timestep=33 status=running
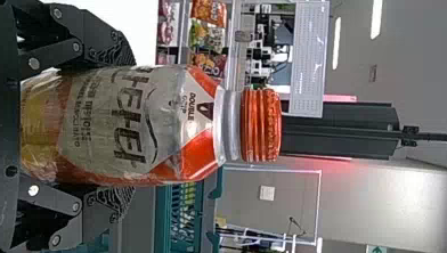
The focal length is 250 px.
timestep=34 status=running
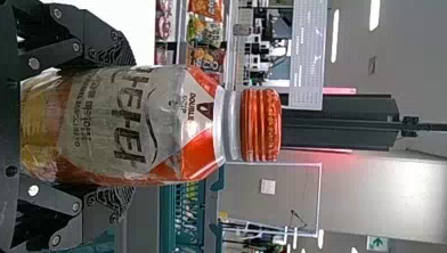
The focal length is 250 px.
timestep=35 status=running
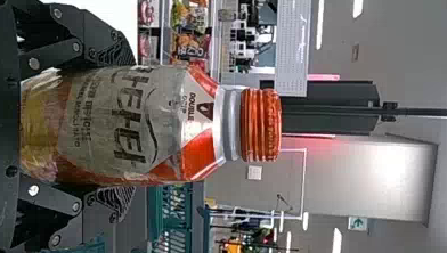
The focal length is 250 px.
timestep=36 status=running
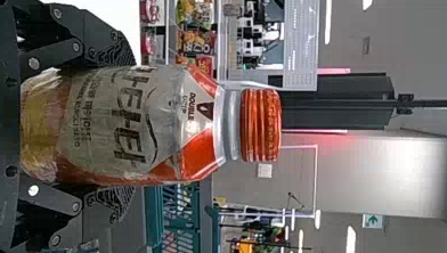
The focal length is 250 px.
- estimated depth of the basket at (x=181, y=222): 0.5 metres
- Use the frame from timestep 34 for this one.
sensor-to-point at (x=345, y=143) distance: 1.5 metres
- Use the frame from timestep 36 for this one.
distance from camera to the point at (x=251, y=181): 2.3 metres
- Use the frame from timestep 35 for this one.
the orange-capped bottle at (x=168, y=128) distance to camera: 0.1 metres
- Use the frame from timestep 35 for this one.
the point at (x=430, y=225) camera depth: 2.1 metres
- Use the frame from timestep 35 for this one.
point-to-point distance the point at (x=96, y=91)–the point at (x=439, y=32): 3.0 metres
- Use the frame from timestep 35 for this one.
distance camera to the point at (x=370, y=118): 1.5 metres
